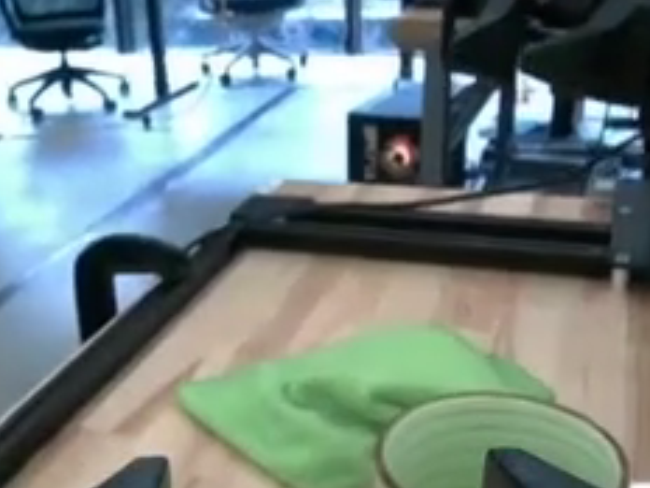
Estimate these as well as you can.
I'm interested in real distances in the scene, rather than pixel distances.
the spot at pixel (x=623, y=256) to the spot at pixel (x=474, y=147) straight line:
213.3 cm.
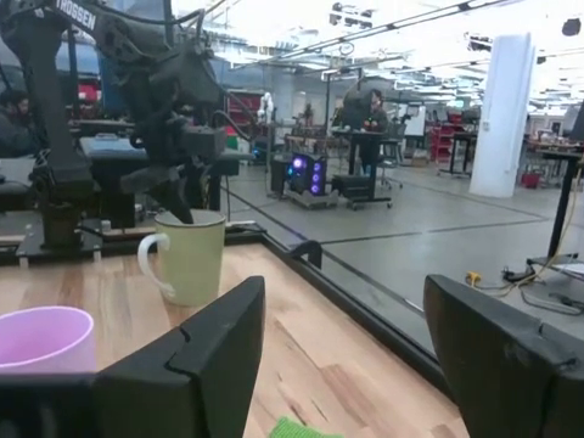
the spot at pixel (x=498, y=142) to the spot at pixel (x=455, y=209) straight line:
108.0 cm.
